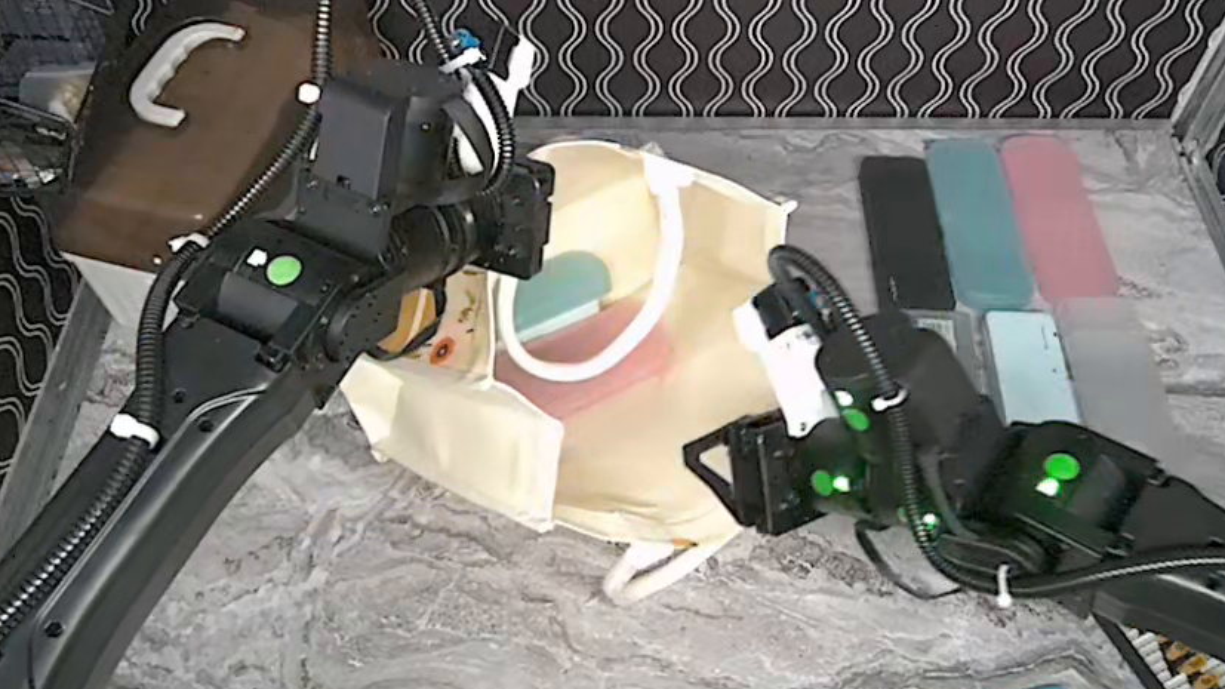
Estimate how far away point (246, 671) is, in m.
0.863
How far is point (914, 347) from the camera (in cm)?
56.1
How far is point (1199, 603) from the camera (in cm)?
48.8
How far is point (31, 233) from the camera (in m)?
1.016
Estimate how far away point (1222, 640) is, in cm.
49.1
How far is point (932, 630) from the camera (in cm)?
88.2
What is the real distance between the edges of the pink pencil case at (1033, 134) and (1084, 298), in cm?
20.4
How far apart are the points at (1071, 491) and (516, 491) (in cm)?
37.3
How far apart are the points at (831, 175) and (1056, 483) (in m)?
0.665
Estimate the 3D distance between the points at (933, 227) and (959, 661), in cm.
43.3
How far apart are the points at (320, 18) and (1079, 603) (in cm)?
45.7
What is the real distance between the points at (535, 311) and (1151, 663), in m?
0.561
